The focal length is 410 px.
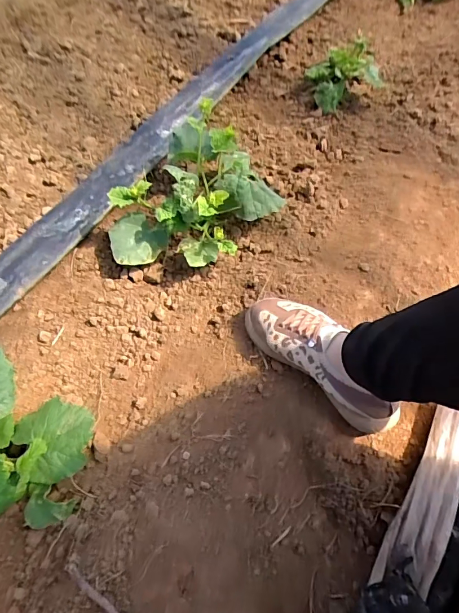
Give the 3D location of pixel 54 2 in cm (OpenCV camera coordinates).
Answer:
(-47.7, -83.1, 111.1)

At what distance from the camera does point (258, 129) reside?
0.870 meters

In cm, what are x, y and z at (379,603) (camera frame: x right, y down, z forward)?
(17.2, 34.1, 46.6)

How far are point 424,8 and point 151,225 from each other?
87.7cm

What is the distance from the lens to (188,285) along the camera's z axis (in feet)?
2.299

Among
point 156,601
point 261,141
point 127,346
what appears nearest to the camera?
point 156,601

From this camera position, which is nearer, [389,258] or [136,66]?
[389,258]

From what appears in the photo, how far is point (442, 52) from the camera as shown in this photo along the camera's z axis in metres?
0.910

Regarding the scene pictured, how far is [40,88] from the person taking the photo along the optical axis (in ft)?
3.133

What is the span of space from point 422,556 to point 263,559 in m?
0.189

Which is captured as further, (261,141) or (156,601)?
(261,141)

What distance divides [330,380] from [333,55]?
2.323 feet

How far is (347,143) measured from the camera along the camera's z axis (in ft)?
2.725

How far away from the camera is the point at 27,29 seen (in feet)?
3.423

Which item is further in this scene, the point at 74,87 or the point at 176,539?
the point at 74,87

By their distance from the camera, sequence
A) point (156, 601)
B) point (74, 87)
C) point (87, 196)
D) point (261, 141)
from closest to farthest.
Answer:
point (156, 601), point (87, 196), point (261, 141), point (74, 87)

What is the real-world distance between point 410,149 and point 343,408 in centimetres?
54.7

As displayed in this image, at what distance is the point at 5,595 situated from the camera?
504mm

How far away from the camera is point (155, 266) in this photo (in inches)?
28.42

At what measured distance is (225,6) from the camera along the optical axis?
1.066 meters

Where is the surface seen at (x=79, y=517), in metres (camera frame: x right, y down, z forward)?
(-0.195, 0.274, 0.528)

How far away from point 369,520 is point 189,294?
42.2 centimetres

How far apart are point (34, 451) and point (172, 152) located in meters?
0.535
